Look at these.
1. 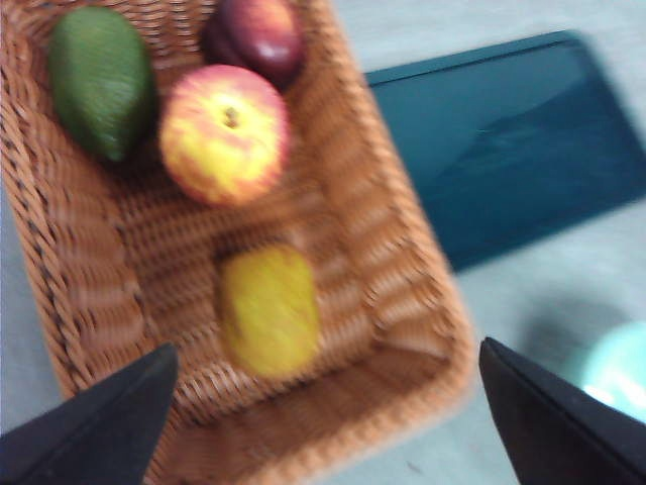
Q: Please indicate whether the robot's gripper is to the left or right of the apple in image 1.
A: right
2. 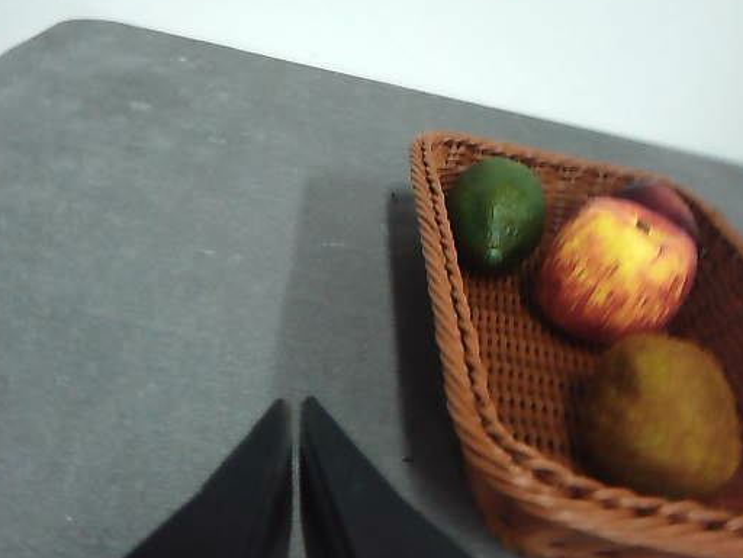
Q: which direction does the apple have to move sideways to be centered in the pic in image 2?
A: left
